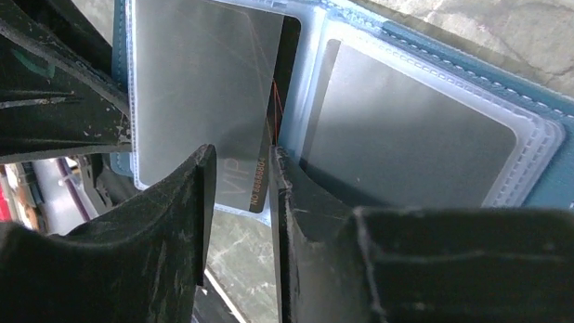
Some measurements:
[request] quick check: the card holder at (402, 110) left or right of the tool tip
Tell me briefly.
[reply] Should be right.
